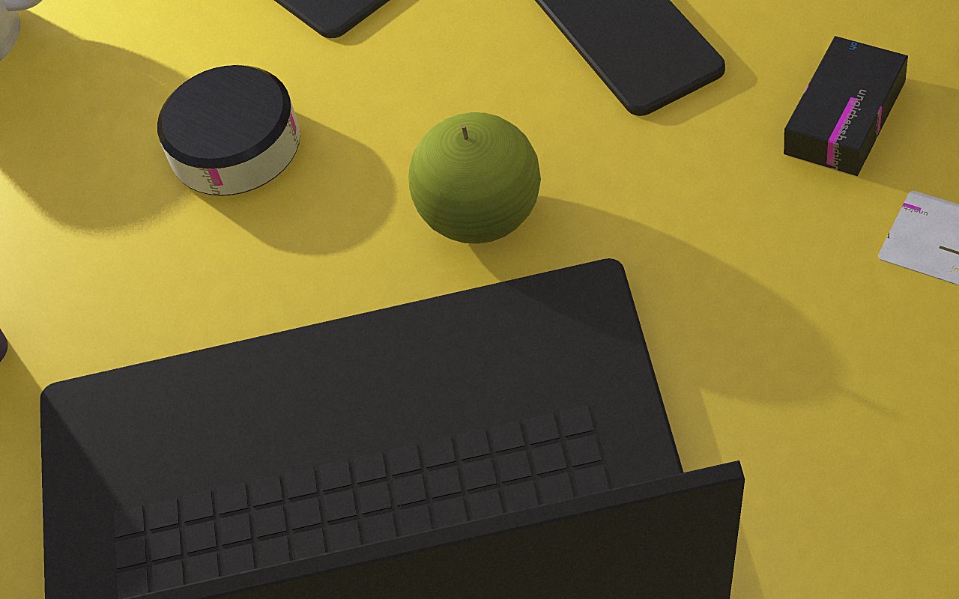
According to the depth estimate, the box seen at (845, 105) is 39.0 inches from the camera.
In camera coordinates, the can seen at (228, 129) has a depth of 40.6 inches.
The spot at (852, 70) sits 39.7 inches from the camera.
